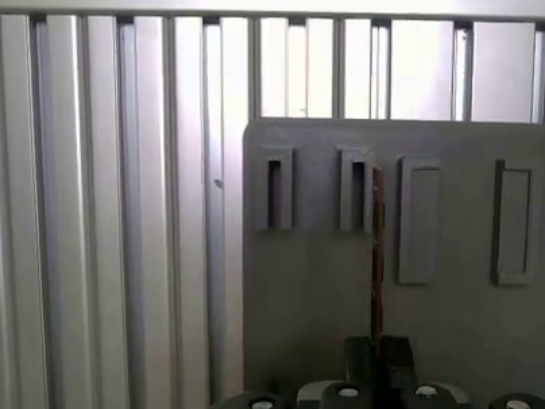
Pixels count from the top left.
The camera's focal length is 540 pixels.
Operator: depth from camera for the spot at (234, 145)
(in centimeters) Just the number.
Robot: 25.8
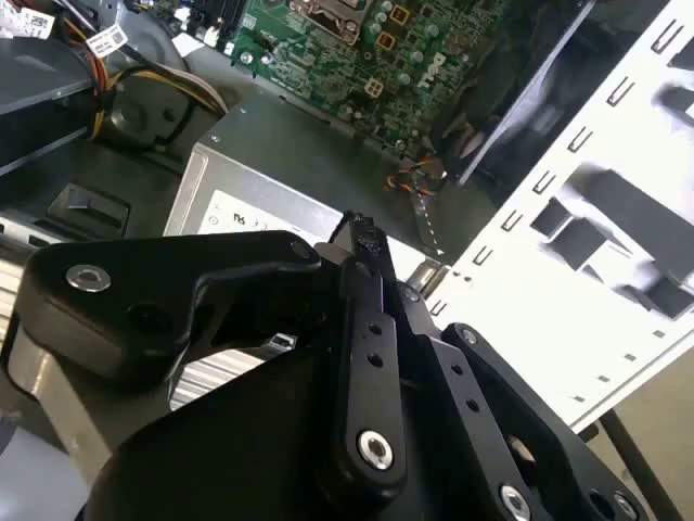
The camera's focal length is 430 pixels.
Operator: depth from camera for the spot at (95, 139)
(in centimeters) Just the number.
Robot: 34.0
